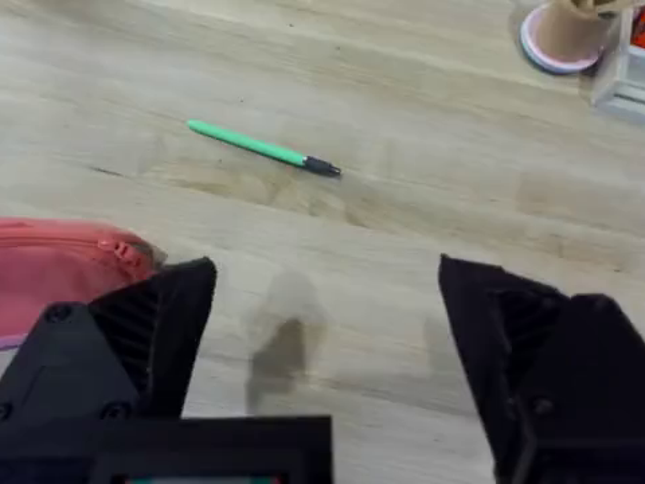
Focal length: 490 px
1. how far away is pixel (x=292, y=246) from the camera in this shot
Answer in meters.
~0.419 meters
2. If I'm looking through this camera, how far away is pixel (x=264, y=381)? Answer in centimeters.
~38.7 centimeters
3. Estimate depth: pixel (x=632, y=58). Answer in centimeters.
~44.8 centimeters
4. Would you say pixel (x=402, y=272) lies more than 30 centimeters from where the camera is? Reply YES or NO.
YES
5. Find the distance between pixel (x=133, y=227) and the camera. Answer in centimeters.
~41.7 centimeters
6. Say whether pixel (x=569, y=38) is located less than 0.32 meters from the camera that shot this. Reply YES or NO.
NO
